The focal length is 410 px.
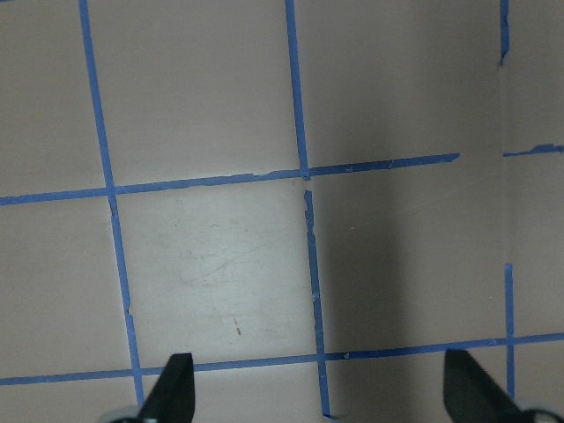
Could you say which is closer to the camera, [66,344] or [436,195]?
[436,195]

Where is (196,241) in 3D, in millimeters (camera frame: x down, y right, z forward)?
(35, -109, 510)

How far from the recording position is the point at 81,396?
0.541 meters

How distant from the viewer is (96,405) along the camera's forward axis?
0.542m

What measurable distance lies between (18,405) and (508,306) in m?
0.655

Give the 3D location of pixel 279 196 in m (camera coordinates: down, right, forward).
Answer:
(-0.020, -0.006, 0.501)

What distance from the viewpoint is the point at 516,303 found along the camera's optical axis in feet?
1.687

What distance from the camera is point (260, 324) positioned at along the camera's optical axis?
0.524 m

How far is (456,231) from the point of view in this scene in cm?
50.3

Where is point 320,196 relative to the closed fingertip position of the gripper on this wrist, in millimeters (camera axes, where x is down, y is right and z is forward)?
(-77, 32, 340)

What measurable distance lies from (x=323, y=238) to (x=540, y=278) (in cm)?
27.6

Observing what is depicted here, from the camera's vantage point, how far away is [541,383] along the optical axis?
0.529 meters

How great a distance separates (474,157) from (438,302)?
0.185 metres

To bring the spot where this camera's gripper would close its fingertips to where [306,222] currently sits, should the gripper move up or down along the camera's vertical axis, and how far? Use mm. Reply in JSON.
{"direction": "up", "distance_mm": 46}

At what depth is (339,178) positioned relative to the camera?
497 millimetres

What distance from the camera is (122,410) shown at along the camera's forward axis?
543 mm

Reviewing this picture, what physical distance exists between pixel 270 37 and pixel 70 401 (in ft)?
1.748

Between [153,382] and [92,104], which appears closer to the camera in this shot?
[92,104]

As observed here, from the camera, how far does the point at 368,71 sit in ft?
1.572

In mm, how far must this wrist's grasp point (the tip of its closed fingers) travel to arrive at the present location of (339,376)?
407

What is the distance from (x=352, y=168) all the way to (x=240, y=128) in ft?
0.470

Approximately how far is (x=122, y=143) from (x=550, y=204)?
0.526m

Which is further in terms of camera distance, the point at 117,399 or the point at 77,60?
the point at 117,399

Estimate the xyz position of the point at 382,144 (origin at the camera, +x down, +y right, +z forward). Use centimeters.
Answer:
(-8.3, 11.8, 49.0)

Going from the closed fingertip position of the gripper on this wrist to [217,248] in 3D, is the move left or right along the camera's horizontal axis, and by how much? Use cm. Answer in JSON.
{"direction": "left", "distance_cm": 9.6}
